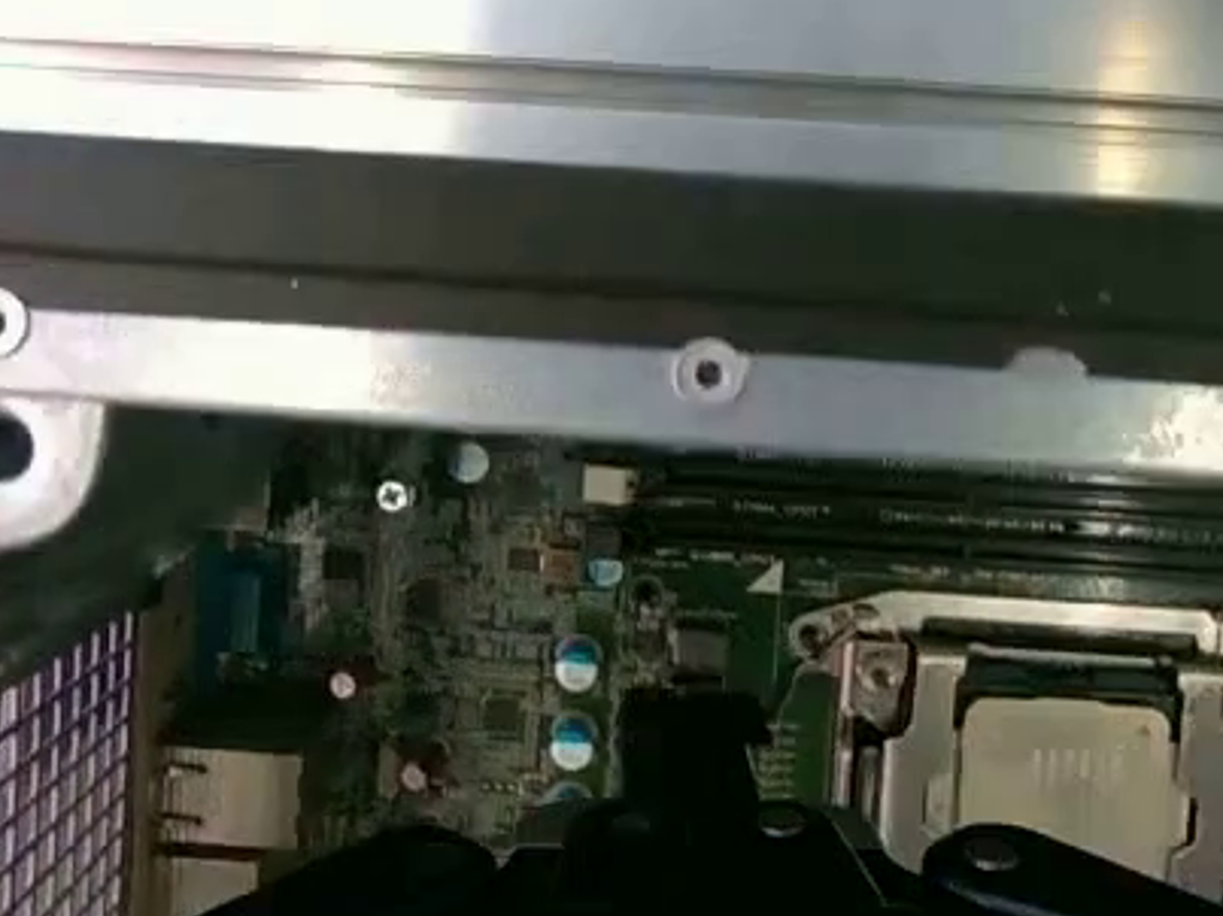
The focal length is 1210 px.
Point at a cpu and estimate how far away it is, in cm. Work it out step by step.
Position in the image: (1057, 762)
Edge pixels: (960, 741), (1186, 800)
Size in pixels = √((1186 − 960)² + (800 − 741)²) = 234 px
Real size ≈ 4.5 cm
Distance from the camera = focal length × real size ÷ size in pixels = 1210 × 4.5 ÷ 234 = 23.3 cm
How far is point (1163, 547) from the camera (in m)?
0.230
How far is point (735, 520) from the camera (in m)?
0.233
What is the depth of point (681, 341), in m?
0.083
